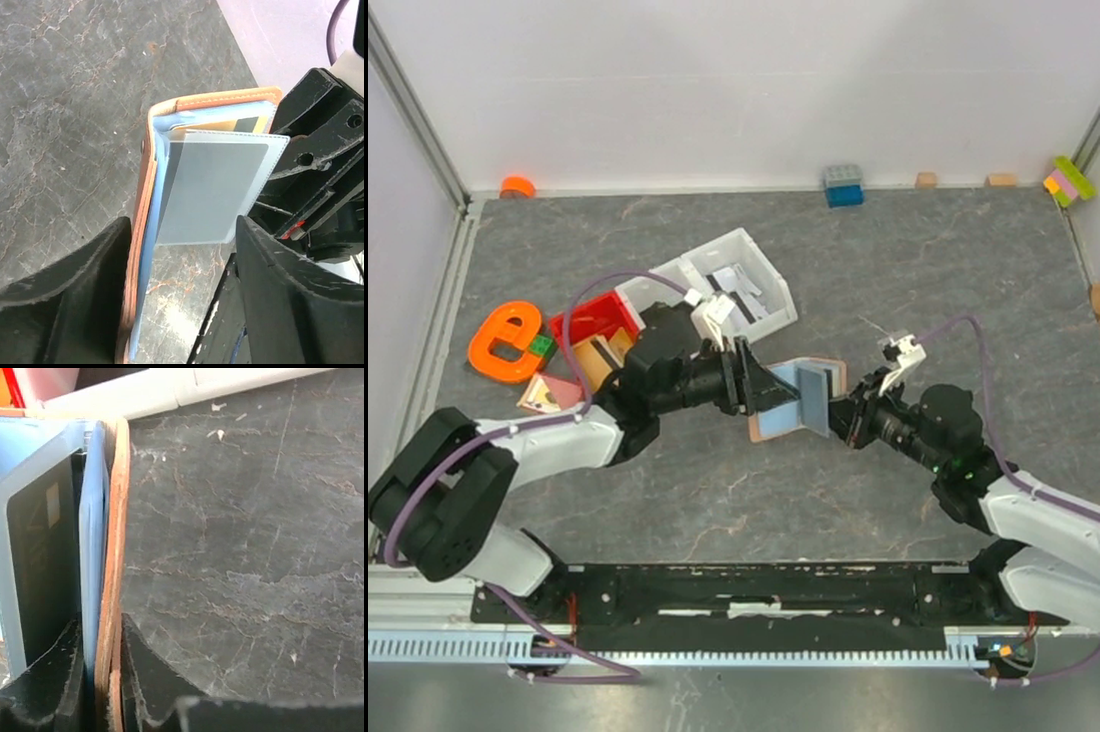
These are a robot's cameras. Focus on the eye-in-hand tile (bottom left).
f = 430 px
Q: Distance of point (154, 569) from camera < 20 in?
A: Yep
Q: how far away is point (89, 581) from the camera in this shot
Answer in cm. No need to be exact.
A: Approximately 10 cm
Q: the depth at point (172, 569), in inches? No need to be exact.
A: Approximately 11 in
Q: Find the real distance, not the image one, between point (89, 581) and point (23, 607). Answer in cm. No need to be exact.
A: Approximately 2 cm
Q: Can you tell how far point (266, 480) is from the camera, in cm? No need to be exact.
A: Approximately 28 cm
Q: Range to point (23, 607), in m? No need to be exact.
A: Approximately 0.11 m
